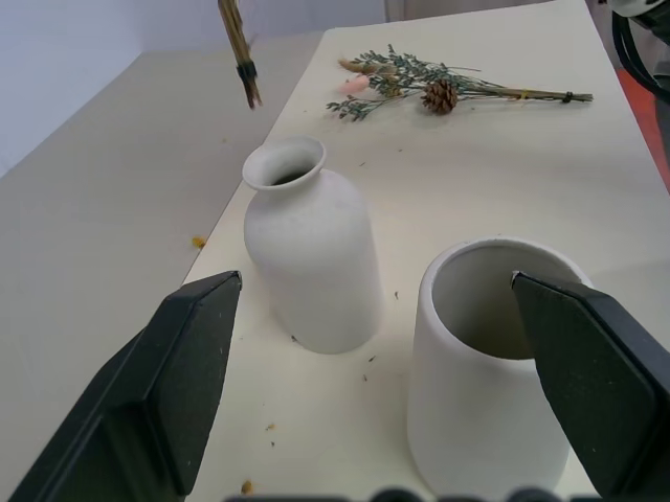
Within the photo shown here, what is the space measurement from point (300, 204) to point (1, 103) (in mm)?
608

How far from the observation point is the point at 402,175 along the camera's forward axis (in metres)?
0.411

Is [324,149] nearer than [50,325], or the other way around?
[324,149]

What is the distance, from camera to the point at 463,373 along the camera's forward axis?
0.133 meters

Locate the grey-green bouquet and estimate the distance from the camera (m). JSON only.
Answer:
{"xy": [451, 92], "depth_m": 0.454}

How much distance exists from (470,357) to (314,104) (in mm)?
489

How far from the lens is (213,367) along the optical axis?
8.2 cm

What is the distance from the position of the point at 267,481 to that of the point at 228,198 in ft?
0.953

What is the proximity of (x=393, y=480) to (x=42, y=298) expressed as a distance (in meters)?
0.370

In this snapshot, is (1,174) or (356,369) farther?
(1,174)

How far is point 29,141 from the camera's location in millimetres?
615

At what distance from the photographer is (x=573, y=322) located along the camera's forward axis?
77 mm

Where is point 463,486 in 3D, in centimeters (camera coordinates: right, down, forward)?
(5.9, 10.7, 18.9)

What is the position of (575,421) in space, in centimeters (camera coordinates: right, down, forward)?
(4.6, 3.2, 7.9)

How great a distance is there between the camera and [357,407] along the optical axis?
264 millimetres

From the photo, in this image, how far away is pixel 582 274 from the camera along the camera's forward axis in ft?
0.452

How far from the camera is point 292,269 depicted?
0.228 meters

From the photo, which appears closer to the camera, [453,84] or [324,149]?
[324,149]
